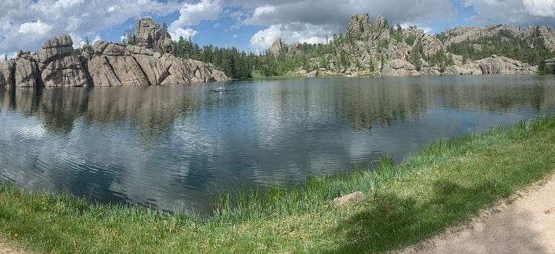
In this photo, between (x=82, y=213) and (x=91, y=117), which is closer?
(x=82, y=213)

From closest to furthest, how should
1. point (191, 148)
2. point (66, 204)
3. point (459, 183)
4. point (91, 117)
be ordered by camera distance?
point (459, 183)
point (66, 204)
point (191, 148)
point (91, 117)

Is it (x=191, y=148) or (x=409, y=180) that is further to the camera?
(x=191, y=148)

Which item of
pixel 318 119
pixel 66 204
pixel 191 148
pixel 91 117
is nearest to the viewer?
pixel 66 204

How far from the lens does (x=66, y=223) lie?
41.1 feet

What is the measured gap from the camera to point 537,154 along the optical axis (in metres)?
16.4

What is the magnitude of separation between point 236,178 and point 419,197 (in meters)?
13.1

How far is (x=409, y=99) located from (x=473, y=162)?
5420 cm

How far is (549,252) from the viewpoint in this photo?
8761 mm

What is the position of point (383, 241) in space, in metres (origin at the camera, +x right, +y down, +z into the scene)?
(2.76, 2.98, 10.11)

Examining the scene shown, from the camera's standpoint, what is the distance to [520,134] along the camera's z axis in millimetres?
24327

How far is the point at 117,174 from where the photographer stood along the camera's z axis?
85.5 feet

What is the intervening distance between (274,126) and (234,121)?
783 centimetres

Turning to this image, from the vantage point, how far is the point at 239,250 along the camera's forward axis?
10.5 meters

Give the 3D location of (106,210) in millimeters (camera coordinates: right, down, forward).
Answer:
(-6841, 3335, 16204)

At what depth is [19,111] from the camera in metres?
66.8

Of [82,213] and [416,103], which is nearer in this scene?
[82,213]

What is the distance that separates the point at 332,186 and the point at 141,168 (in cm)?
1530

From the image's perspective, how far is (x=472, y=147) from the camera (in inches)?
871

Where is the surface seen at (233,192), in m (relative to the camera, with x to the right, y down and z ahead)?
(-2.34, 3.52, 21.37)

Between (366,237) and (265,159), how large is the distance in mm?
17842

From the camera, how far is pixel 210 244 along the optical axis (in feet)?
36.9

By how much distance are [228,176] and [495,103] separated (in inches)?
1976
